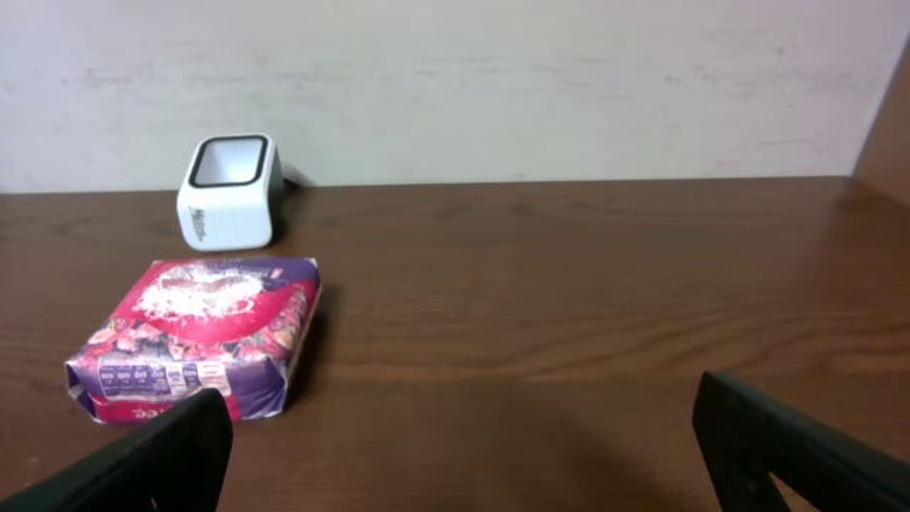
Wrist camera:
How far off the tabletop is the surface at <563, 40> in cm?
17.2
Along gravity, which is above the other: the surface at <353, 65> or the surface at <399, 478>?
surface at <353, 65>
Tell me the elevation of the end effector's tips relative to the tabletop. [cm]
16.4
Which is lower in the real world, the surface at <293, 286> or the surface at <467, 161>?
surface at <467, 161>
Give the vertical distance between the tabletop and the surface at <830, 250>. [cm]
0.0
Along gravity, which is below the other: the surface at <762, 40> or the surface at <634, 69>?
surface at <634, 69>
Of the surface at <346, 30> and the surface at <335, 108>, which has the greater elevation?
surface at <346, 30>
